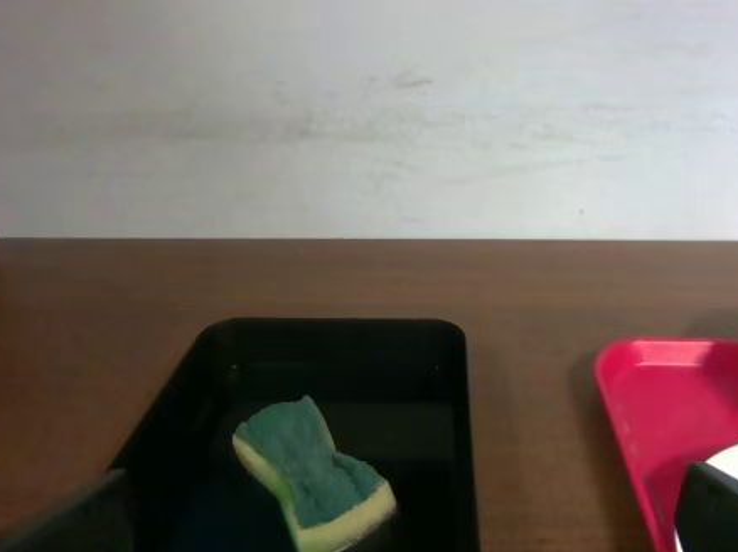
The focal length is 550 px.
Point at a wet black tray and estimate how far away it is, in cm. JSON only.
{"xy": [379, 369], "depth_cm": 40.3}
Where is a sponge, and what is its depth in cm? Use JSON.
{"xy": [331, 490], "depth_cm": 27.5}
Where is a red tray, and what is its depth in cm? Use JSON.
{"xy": [693, 404], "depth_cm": 36.7}
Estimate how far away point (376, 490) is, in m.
0.277
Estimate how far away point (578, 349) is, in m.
0.428
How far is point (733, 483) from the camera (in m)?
0.083
